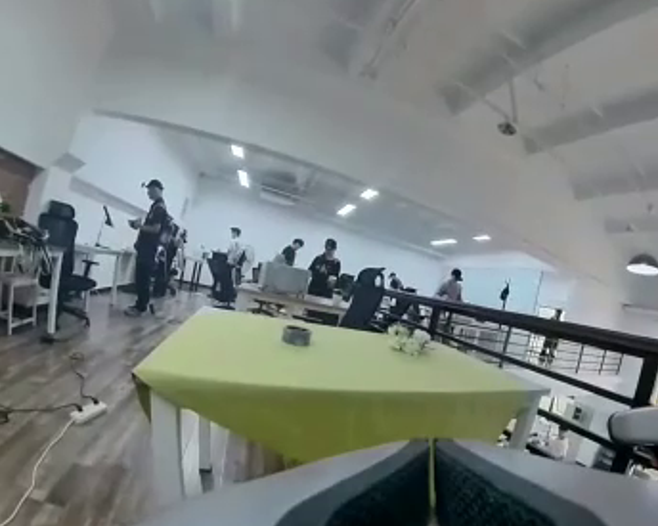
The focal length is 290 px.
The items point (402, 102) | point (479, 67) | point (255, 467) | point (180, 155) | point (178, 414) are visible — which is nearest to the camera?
point (178, 414)

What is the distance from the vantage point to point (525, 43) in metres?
2.07

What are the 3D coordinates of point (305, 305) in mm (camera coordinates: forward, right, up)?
(2588, -216, -364)

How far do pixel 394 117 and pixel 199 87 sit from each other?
216.9 cm

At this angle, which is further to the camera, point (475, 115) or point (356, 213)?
point (356, 213)

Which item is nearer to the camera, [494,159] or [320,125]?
[320,125]

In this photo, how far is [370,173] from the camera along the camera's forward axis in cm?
326.1

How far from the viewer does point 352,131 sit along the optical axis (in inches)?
126.71

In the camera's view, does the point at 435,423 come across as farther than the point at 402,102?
No

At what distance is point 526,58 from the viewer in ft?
7.08

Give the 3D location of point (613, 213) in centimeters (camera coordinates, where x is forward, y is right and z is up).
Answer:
(371.6, 516.0, 116.2)

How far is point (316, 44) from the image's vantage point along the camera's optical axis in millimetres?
3010

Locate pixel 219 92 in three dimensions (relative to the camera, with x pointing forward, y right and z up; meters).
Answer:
(2.940, -1.216, 1.754)

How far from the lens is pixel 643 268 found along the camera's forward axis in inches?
97.93

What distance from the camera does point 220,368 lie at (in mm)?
585

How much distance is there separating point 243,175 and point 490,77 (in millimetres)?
5029

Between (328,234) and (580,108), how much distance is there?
5197 mm

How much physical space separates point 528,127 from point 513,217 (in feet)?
4.42

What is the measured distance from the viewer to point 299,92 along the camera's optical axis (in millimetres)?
3101

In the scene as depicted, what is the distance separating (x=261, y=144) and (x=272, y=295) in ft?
5.16

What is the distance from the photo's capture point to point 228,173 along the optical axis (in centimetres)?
637.0

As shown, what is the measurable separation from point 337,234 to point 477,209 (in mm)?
3465

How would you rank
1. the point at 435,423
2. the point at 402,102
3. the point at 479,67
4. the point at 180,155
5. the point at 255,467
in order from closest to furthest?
the point at 435,423
the point at 255,467
the point at 479,67
the point at 402,102
the point at 180,155
